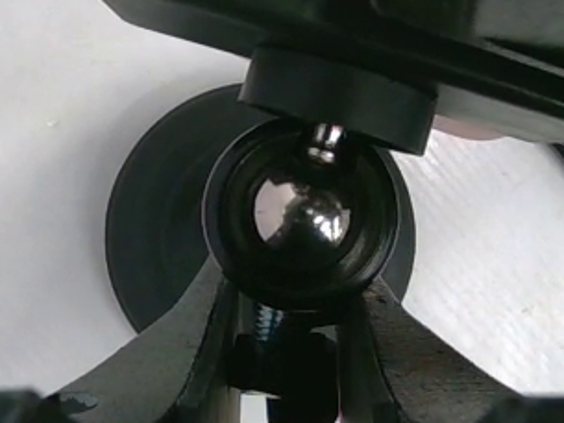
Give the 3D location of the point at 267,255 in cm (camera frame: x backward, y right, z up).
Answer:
(-10.6, -0.2, -0.6)

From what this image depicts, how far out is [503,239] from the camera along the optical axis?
0.932 ft

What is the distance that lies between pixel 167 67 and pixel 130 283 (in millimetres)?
81

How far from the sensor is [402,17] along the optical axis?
2.86 inches

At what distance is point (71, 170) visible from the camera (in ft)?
0.871

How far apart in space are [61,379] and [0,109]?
0.099m

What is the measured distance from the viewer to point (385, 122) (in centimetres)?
9.4

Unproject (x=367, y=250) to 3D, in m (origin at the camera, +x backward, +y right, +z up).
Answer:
(-0.108, 0.013, -0.006)

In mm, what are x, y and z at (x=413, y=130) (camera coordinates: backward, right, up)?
(-97, 18, 11)

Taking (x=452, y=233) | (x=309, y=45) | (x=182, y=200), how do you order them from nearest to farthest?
(x=309, y=45) < (x=182, y=200) < (x=452, y=233)

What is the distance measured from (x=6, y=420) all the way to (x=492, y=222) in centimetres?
26.7

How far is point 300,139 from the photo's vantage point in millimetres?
104

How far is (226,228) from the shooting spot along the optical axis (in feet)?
0.350

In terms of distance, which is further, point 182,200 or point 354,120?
point 182,200

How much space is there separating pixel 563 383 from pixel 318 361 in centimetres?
20.5

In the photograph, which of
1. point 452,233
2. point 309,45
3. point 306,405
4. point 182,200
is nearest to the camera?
point 309,45

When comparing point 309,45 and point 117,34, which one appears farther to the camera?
point 117,34

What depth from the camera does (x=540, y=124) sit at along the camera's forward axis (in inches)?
3.78

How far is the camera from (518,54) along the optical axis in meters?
0.073

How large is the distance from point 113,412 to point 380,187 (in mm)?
53

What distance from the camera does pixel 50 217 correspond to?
26.4cm

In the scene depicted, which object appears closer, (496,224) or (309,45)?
(309,45)

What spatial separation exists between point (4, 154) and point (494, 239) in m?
0.187
